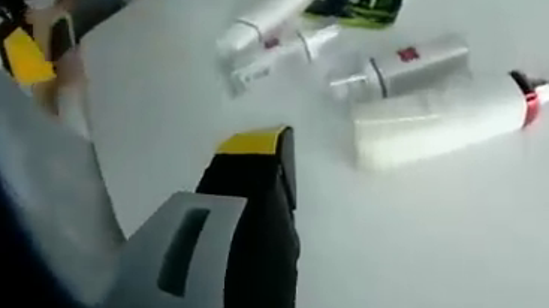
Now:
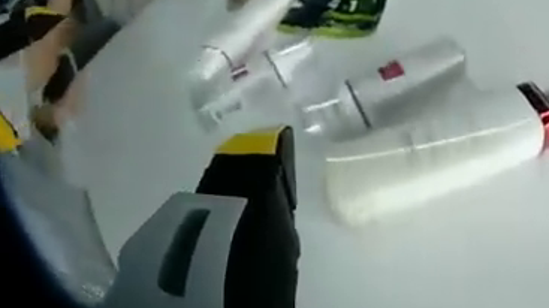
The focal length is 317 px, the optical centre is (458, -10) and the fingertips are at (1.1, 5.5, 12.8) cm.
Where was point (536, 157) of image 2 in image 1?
[520, 130]
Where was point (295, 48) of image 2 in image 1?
[323, 30]
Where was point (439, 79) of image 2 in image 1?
[447, 64]
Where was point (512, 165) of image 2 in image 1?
[503, 134]
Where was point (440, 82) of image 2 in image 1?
[448, 66]
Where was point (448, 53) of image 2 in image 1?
[455, 45]
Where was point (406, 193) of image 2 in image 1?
[417, 151]
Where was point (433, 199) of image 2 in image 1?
[440, 157]
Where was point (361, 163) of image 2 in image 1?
[377, 126]
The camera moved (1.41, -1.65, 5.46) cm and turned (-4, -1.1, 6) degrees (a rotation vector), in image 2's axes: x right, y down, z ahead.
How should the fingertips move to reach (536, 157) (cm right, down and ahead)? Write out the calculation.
Same point in image 1: (520, 130)
Lens distortion: too large to triangulate
Depth by eye: about 17.0 cm
Right of the camera: about 4.7 cm
Down from the camera: about 10.2 cm
Offset = (right, down, depth) - fingertips = (4.7, 10.2, 17.0) - (1.1, 5.5, 12.8) = (3.6, 4.7, 4.2) cm
Between the fingers? no
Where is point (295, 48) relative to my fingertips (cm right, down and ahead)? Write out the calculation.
Same point in image 1: (323, 30)
Lens distortion: too large to triangulate
Depth by eye: about 23.3 cm
Right of the camera: about -13.4 cm
Down from the camera: about 4.8 cm
Offset = (right, down, depth) - fingertips = (-13.4, 4.8, 23.3) - (1.1, 5.5, 12.8) = (-14.5, -0.7, 10.5) cm
Between the fingers? no
